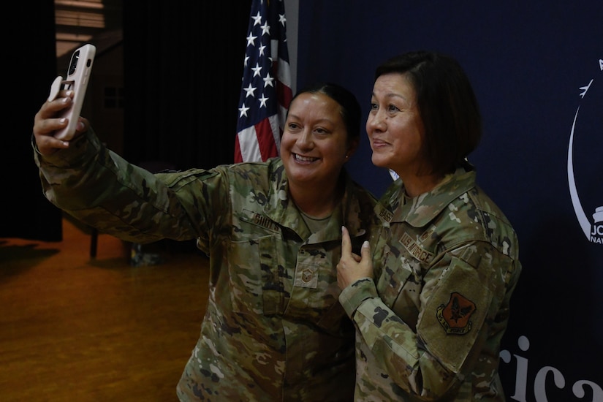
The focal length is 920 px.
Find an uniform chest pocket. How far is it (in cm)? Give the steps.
Pixel: (255, 276)
Endpoints: (249, 239), (260, 313)
Size in the image = √((260 - 249)² + (313 - 239)²) = 75 px
Actual size ≈ 16.4 cm
Depth = focal length · actual size / size in the image = 920 · 16.4 / 75 = 201.2 cm
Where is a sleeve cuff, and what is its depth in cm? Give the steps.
Pixel: (357, 294)
Endpoints: (343, 306), (373, 281)
Size in the image = √((373 - 343)² + (306 - 281)²) = 39 px
Actual size ≈ 7.7 cm
Depth = focal length · actual size / size in the image = 920 · 7.7 / 39 = 181.6 cm
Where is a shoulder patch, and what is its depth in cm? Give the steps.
Pixel: (456, 314)
Endpoints: (452, 333), (460, 294)
Size in the image = √((460 - 452)² + (333 - 294)²) = 40 px
Actual size ≈ 7.2 cm
Depth = focal length · actual size / size in the image = 920 · 7.2 / 40 = 165.6 cm
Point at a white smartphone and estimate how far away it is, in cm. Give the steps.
Pixel: (77, 86)
Endpoints: (64, 139), (85, 44)
Size in the image = √((85 - 64)² + (139 - 44)²) = 97 px
Actual size ≈ 16.6 cm
Depth = focal length · actual size / size in the image = 920 · 16.6 / 97 = 157.4 cm
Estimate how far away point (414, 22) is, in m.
2.598
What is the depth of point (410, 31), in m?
2.617
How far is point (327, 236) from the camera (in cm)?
200.5
